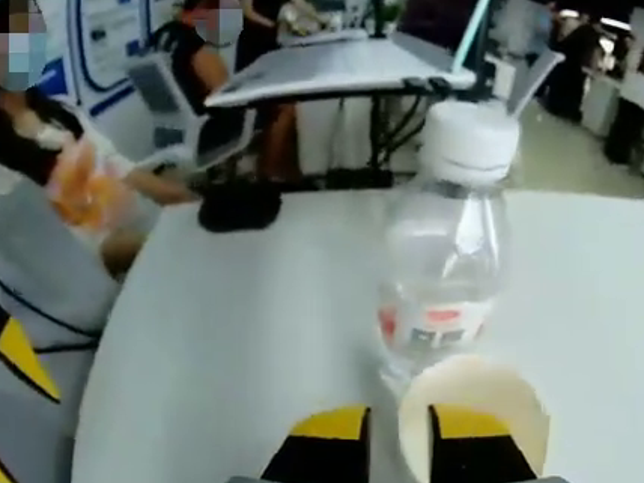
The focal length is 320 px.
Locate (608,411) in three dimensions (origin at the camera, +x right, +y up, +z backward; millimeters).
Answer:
(206, -127, -139)

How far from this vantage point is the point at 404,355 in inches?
5.55

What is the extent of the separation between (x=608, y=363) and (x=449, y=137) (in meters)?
0.248

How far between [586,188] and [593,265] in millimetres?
2229

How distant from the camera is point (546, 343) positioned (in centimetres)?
19.7

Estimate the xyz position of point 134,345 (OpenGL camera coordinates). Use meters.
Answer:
(-0.170, -0.085, -0.237)

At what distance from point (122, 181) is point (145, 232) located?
0.535 feet

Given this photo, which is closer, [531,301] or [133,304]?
[531,301]

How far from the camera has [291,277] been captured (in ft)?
0.923

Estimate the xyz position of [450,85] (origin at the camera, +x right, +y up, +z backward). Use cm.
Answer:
(11.0, 14.7, -25.1)

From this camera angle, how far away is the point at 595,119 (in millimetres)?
2360

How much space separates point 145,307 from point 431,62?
375mm

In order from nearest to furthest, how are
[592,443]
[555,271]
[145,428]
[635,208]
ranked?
[592,443] → [145,428] → [555,271] → [635,208]

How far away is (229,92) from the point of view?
10.90 inches

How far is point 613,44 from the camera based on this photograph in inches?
74.78

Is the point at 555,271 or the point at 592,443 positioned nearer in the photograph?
the point at 592,443

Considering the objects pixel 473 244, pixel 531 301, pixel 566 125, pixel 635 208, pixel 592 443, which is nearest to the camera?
pixel 473 244

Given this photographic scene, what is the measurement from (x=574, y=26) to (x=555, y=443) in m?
4.211

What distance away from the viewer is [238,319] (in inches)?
9.87

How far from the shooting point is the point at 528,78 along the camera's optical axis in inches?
39.70

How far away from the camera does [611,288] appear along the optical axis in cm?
22.5

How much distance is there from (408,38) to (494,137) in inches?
15.95
